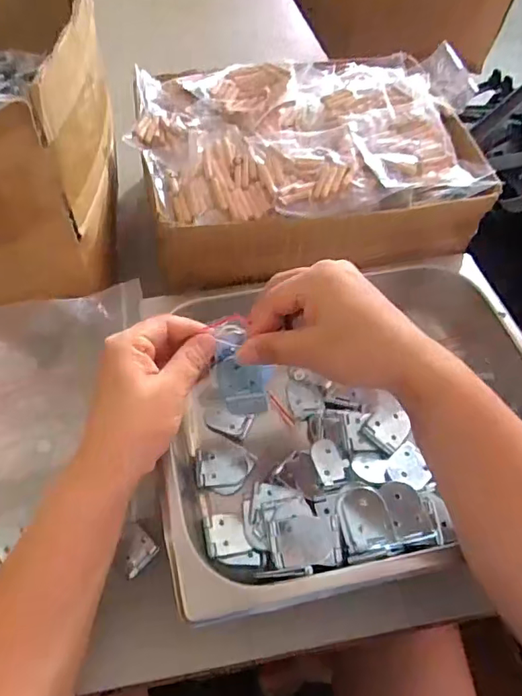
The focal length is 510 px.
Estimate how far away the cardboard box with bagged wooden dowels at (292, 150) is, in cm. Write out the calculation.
Edge pixels: (147, 190), (487, 161)
True size ≈ 34.3 cm
Size in the image = sqrt((487 - 147)^2 + (190 - 161)^2) = 341 px
Depth = focal length * true size / size in the image = 510 * 34.3 / 341 = 51.3 cm
